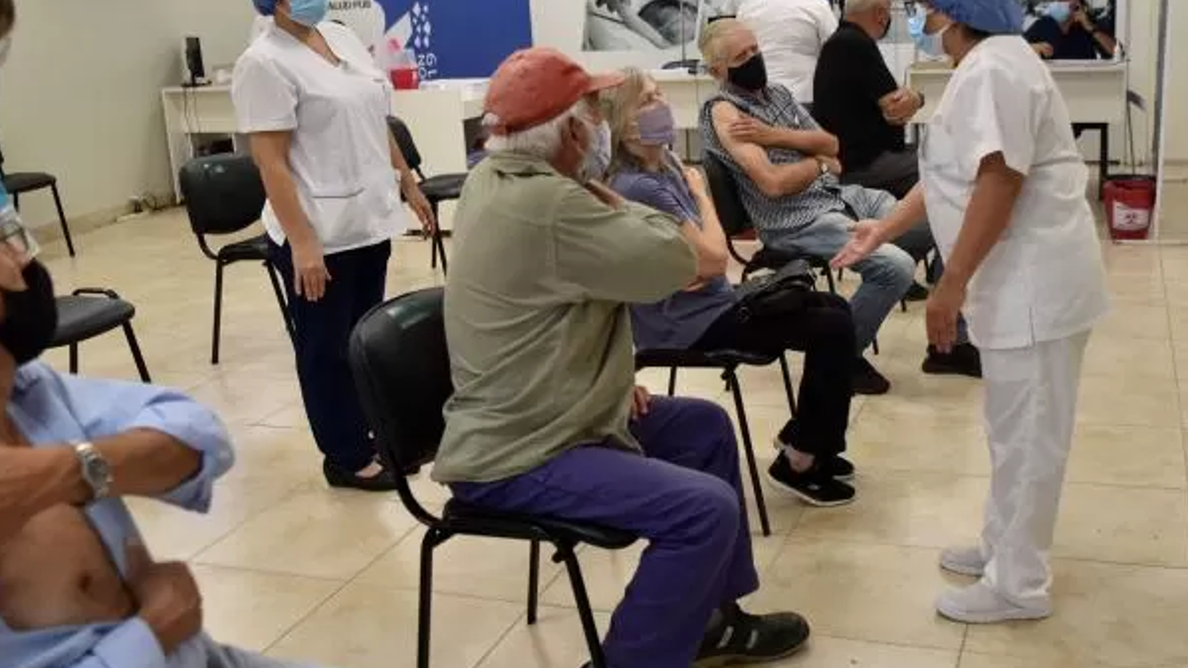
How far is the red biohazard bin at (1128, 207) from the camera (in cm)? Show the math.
Edges: (1128, 174), (1128, 240)
Real size ≈ 32.7 cm
Size in pixels = 240 - 174 = 66 px
Focal length ≈ 1330 px
Depth = focal length · real size / size in pixels = 1330 · 32.7 / 66 = 659.0 cm
